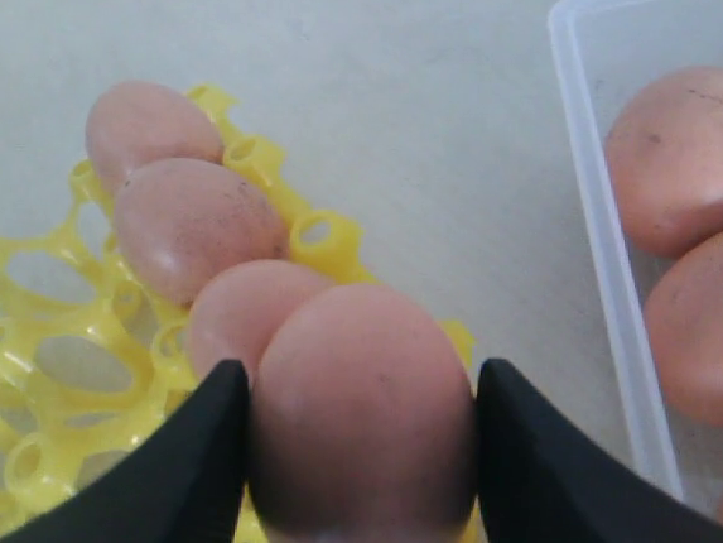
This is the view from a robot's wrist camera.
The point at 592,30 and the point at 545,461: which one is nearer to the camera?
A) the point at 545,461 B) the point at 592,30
A) the point at 545,461
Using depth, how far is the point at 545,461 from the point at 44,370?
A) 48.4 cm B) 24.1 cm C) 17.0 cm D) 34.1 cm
C) 17.0 cm
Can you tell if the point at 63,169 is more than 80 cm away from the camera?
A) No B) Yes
A) No
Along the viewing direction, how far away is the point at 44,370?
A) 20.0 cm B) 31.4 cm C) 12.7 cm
A) 20.0 cm
